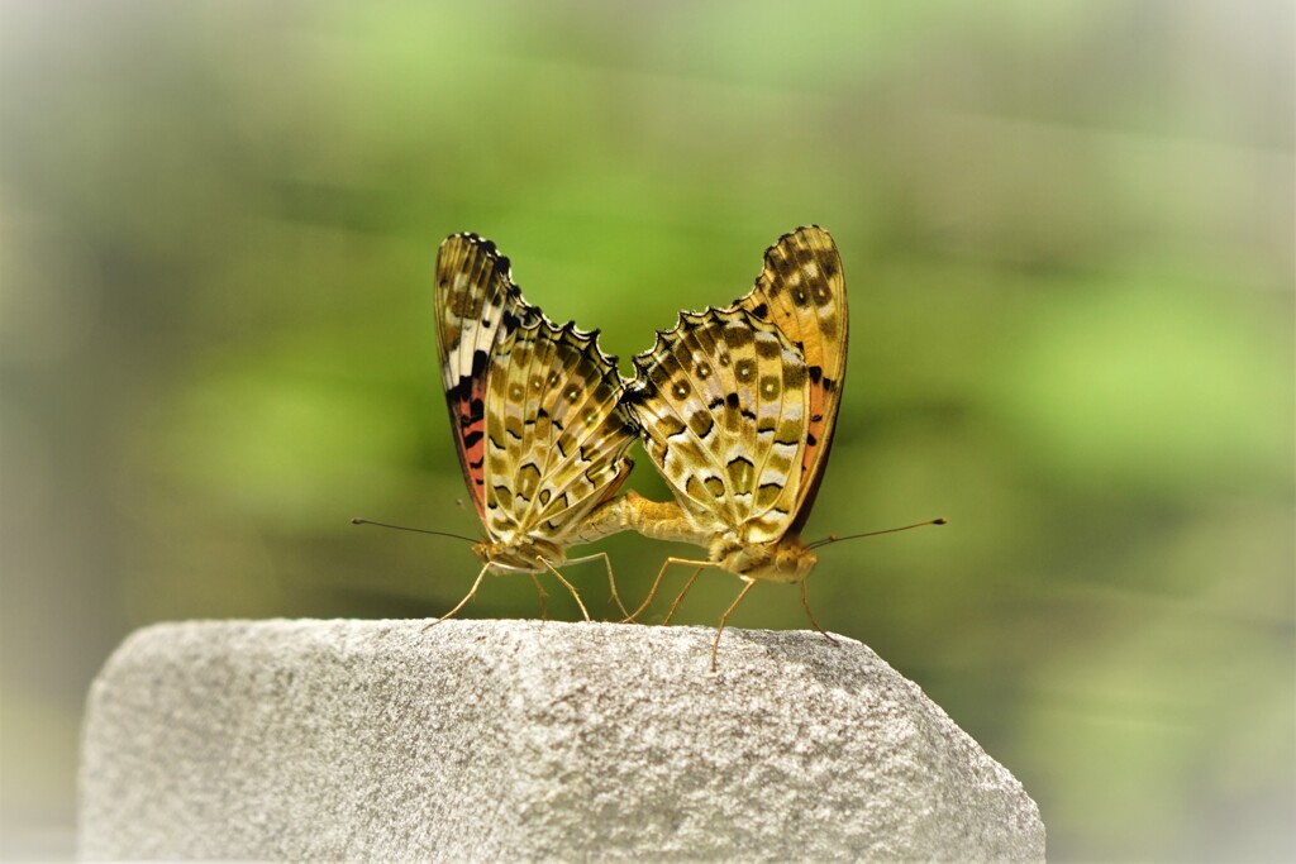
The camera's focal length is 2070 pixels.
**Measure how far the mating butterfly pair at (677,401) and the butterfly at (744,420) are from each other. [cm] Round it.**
1 centimetre.

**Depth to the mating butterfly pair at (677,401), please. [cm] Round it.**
26 centimetres.

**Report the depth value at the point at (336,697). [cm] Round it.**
26 centimetres.

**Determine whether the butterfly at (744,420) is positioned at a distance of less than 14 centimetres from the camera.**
Nope.

